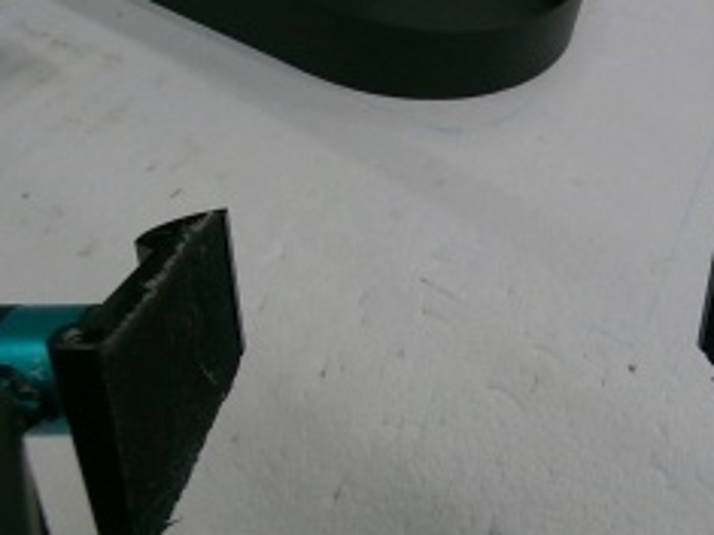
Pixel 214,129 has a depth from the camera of 9 in.
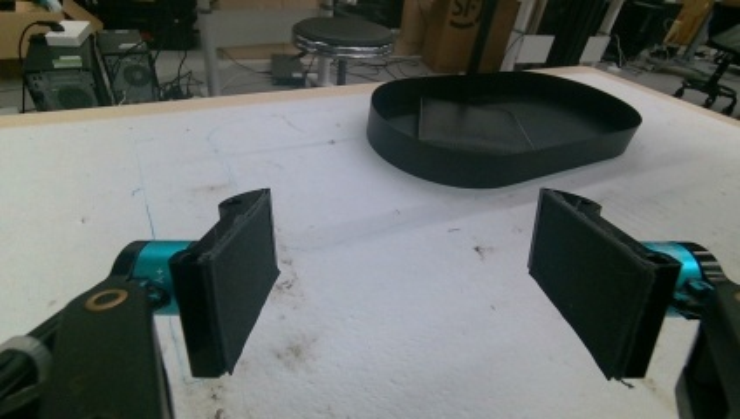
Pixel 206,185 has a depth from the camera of 10 in.
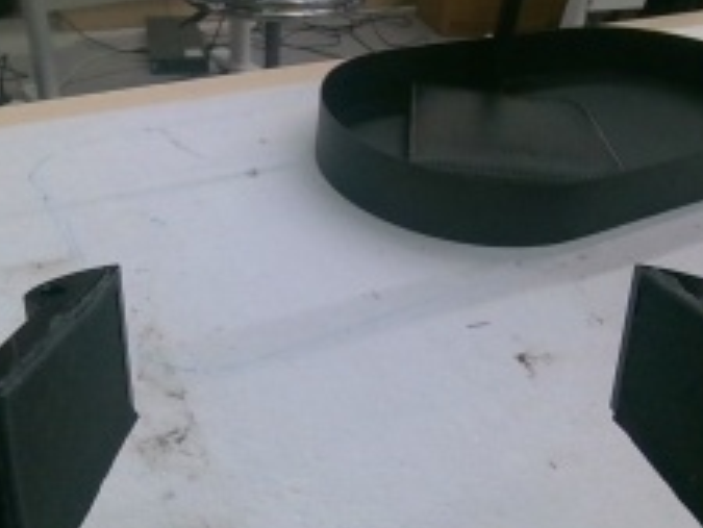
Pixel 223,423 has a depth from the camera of 8 in.
